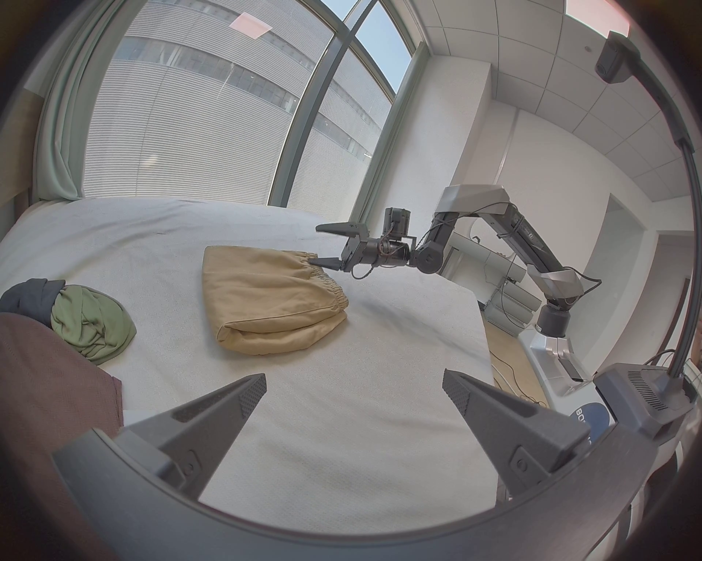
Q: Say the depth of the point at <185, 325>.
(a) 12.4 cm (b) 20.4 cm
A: b
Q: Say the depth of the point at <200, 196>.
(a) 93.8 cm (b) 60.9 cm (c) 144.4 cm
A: a
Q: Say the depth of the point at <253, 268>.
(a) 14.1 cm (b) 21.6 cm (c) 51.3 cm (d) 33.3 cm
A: d
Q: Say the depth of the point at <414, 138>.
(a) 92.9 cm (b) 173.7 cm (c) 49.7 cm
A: b
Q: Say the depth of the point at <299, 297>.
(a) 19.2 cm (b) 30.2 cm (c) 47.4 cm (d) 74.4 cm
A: b
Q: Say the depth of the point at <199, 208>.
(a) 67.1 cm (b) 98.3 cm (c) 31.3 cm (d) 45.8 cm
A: a
